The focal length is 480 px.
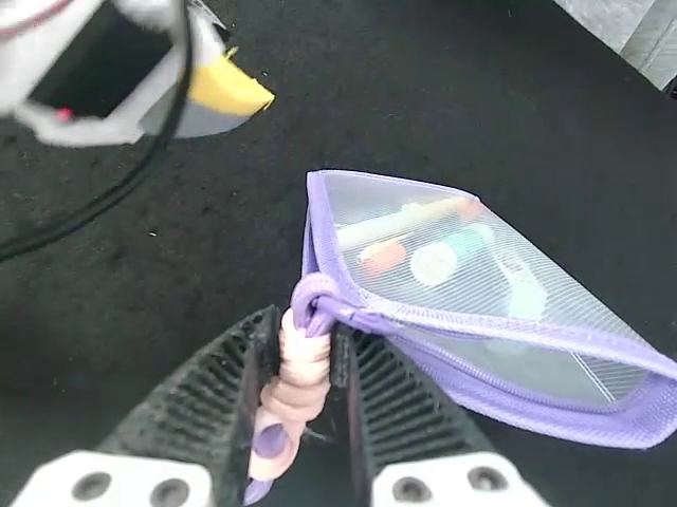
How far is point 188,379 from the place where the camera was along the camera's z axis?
100 mm

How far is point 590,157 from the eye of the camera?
0.359 m

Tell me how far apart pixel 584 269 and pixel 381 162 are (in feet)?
0.529

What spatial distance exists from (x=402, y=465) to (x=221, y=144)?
0.931ft

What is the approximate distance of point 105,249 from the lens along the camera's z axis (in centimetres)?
30.3

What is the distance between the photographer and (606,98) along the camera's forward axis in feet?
1.218

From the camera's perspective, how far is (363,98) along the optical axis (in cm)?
34.7

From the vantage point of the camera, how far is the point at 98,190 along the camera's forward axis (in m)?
0.310

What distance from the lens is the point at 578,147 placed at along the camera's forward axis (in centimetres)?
36.0

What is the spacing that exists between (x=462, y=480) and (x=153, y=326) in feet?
0.842

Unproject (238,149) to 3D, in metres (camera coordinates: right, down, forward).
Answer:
(-0.064, -0.066, 0.328)

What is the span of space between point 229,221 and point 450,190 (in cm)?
15.0

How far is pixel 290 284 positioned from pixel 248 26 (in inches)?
7.48

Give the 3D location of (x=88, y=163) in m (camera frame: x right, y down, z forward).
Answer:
(-0.158, -0.054, 0.313)

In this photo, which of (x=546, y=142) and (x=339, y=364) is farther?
(x=546, y=142)

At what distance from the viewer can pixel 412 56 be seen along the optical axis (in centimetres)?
35.9

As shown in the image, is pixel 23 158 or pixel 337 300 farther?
pixel 23 158

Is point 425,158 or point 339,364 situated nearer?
point 339,364

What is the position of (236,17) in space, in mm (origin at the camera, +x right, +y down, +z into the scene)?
(-69, -166, 349)

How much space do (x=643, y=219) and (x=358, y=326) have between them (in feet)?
1.068

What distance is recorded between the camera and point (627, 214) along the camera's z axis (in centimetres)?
35.3
